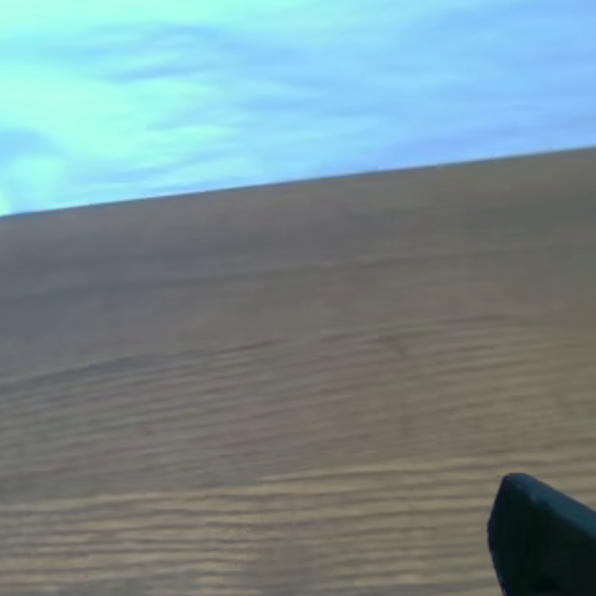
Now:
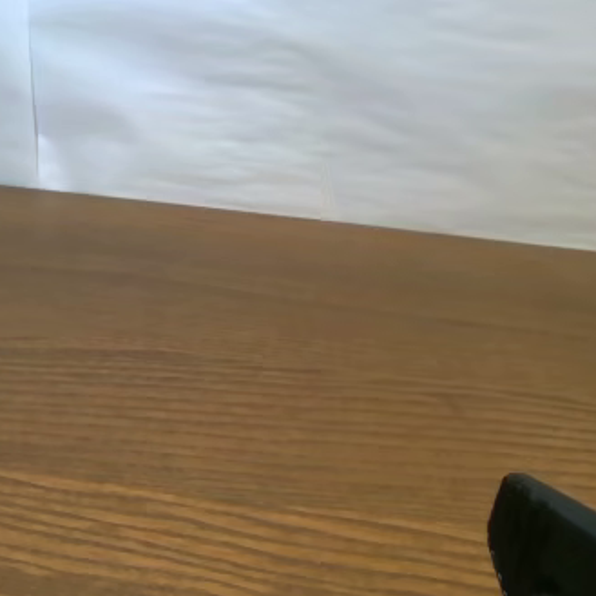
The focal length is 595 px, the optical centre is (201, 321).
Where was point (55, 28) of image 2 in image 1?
out of view
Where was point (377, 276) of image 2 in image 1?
[315, 232]
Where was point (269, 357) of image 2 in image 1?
[224, 340]
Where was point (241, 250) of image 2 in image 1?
[184, 237]
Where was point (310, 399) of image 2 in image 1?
[267, 371]
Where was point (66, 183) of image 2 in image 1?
[5, 207]
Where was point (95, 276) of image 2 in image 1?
[52, 297]
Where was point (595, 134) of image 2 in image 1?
[491, 48]
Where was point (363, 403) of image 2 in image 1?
[315, 363]
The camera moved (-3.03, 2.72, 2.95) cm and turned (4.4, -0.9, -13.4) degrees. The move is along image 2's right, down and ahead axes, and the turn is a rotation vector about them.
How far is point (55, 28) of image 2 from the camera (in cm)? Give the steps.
In image 1: out of view, so can't triangulate
Estimated depth ≈ 55.1 cm
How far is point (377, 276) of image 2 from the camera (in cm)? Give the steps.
In image 1: (315, 232)
Lens distortion: small
With the camera's turn undone = (315, 232) rotated by (-4.4, 0.9, 13.4) degrees = (336, 307)
Parallax in x = 336 − 377 = -41 px
Pixels from centre = 336 − 201 = 135 px
Depth = (focal length × move right − pixels from centre × move ahead) ÷ parallax = (595 × (-3.03) − 135 × 2.95) ÷ (-41) = (-1802.85 − 398.25) ÷ (-41) = -2201.1 ÷ (-41) = 53.7 cm
